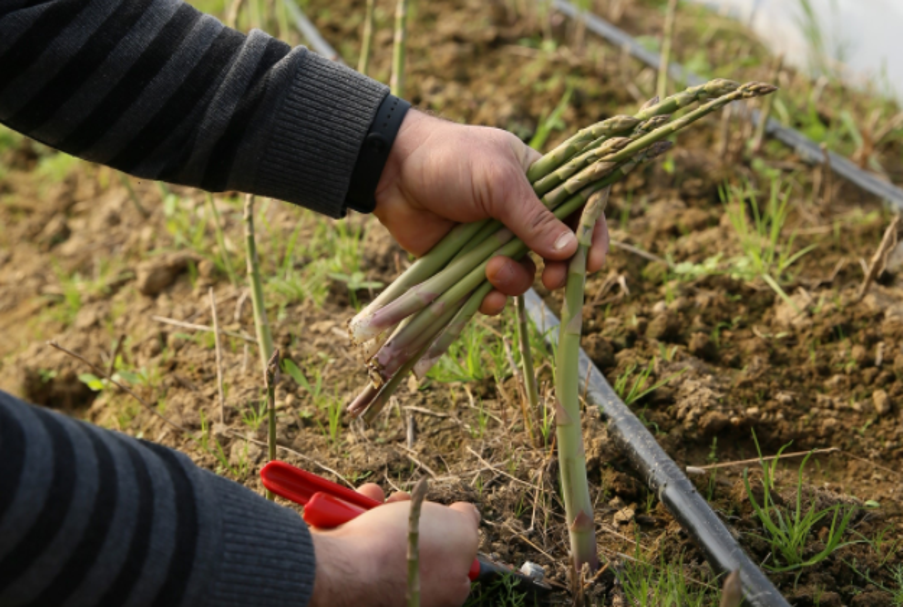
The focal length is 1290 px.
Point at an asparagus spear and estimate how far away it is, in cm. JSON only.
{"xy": [572, 395], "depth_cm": 63.4}
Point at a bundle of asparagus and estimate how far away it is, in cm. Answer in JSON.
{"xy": [470, 247], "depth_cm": 69.4}
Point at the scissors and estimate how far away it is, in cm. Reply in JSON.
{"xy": [356, 503], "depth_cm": 65.1}
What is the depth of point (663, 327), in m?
0.827
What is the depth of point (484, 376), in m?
0.793
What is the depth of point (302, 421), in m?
0.781
